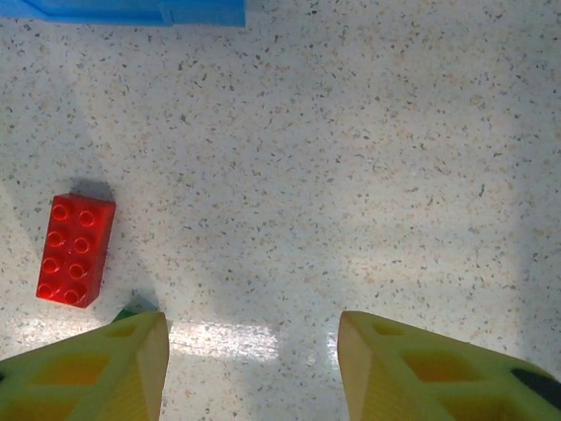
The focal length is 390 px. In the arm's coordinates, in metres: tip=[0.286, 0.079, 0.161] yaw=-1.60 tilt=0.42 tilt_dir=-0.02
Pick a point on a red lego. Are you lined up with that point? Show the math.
Red lego: at (75, 249)
Where the gripper would land: (252, 233)
Gap right in the picture ≈ -0.102 m
Gap up in the picture ≈ -0.005 m
Picture right, in the arm's axes = (cos(yaw), sin(yaw)) = (cos(-1.60), sin(-1.60)) = (-0.029, -1.000)
Picture up, in the arm's axes = (-sin(yaw), cos(yaw)) = (1.000, -0.029)
Move = gap right · picture right + gap up · picture up = -0.102 · (-0.029, -1.000) + (-0.005) · (1.000, -0.029) = (-0.002, 0.102) m
Goal = tip + move = (0.286, 0.079) + (-0.002, 0.102) = (0.284, 0.181) m
Distance to move = √((-0.002)² + 0.102²) = 0.102 m
Lined up (within 0.02 m)? 0.102 ≥ 0.02, so no
